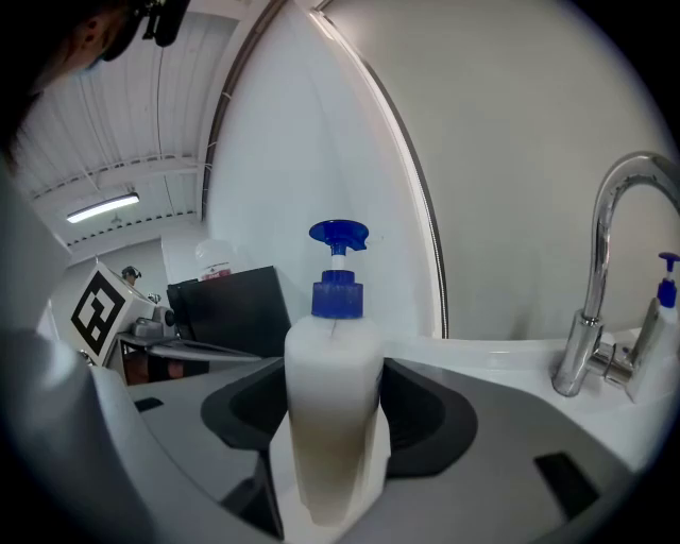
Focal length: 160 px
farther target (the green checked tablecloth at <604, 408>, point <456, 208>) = Not found.
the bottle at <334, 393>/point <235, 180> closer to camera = The bottle at <334, 393>.
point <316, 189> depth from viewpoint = 373mm.
